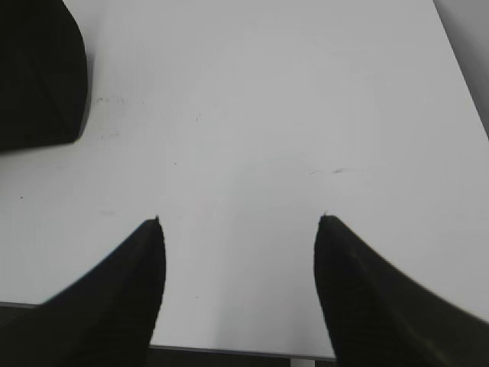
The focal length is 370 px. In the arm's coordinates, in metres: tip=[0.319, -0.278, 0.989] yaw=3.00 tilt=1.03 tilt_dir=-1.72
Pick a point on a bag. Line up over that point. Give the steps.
Bag: at (38, 76)
Spot straight below the gripper: (236, 355)
Gap right in the picture: about -0.183 m
Gap up in the picture: about 0.224 m
Picture right, in the arm's axes = (cos(yaw), sin(yaw)) = (cos(3.00), sin(3.00)) = (-0.990, 0.141)
Picture up, in the arm's axes = (-sin(yaw), cos(yaw)) = (-0.141, -0.990)
Move = gap right * picture right + gap up * picture up = -0.183 * (-0.990, 0.141) + 0.224 * (-0.141, -0.990) = (0.150, -0.248) m
Target = tip + move = (0.319, -0.278) + (0.150, -0.248) = (0.469, -0.526) m
Length of the move = sqrt(0.150^2 + (-0.248)^2) = 0.290 m
Lined up to begin with (within 0.02 m)? 0.290 >= 0.02, so no
